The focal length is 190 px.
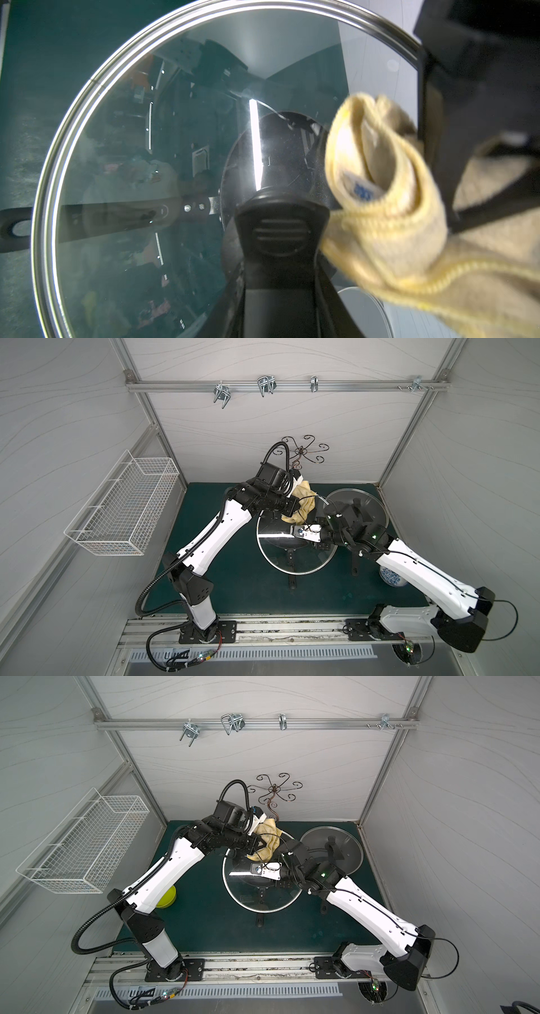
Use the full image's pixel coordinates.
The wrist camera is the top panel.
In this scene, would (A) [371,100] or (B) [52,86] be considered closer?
(A) [371,100]

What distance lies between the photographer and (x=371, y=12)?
115mm

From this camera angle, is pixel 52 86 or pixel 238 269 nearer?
pixel 238 269

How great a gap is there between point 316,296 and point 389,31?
0.143 m

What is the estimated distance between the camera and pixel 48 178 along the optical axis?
0.377 feet

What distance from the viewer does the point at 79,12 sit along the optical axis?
0.300m

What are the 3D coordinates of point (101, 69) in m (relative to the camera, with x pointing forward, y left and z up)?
(0.119, 0.108, 0.057)

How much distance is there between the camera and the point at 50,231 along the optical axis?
0.116 meters

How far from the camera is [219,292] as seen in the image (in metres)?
0.203

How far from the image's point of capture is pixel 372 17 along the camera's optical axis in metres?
0.116

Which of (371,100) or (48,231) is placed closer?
(371,100)

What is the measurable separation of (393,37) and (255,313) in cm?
15.7

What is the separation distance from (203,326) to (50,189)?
0.131m

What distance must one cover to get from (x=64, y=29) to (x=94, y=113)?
0.998ft

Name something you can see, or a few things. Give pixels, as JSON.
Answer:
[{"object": "handle", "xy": [135, 216]}]

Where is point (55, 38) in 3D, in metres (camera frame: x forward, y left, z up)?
(0.278, 0.322, 0.176)

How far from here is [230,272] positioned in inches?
3.57

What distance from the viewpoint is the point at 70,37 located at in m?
0.289
